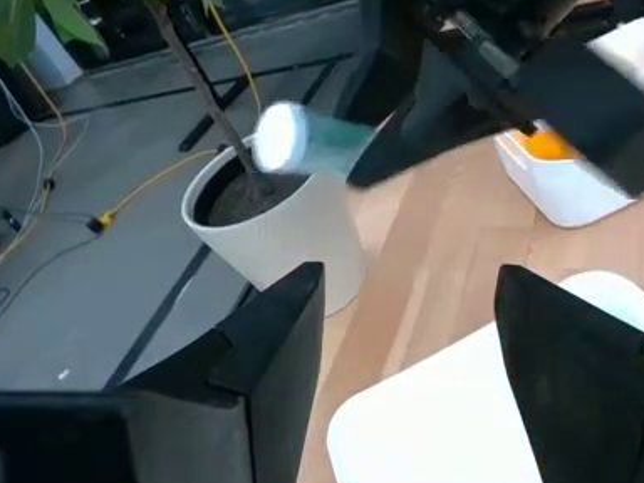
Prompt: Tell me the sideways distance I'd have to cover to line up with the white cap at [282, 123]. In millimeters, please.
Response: left 41

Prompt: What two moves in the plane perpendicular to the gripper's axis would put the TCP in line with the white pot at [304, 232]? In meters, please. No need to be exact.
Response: left 0.06, down 0.11

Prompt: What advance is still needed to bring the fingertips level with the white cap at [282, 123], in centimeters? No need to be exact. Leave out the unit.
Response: 11

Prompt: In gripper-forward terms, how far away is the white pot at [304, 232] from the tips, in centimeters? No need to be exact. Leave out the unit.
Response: 29

